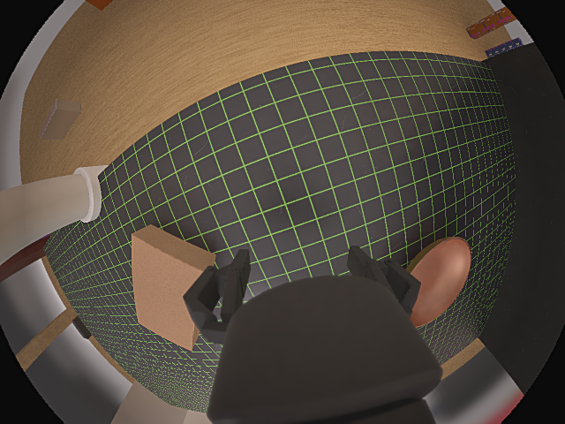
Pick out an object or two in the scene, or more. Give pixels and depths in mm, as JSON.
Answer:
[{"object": "bowl", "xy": [439, 276], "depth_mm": 212}, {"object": "box", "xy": [166, 283], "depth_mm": 176}]

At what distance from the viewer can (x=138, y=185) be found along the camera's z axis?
0.19 metres

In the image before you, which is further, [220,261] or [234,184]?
[220,261]

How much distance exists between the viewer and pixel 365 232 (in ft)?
0.66

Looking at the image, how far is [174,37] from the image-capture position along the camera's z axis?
2.332 ft

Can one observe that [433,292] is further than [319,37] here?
No

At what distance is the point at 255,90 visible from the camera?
0.17 m

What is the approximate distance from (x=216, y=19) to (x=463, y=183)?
56.70 inches

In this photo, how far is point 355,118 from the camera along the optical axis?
172 millimetres

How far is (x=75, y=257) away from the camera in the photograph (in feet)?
0.74

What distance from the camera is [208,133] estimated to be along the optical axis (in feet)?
0.58

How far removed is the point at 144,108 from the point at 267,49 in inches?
32.30

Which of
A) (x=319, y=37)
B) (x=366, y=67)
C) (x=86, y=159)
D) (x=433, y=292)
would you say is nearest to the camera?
(x=366, y=67)

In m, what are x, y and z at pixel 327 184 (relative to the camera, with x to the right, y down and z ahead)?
(0.046, -0.028, 0.188)

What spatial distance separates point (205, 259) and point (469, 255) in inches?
13.78

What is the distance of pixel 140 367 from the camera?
314 mm

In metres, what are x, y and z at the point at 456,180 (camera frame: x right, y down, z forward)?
(0.244, -0.044, 0.182)

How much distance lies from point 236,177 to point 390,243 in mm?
195
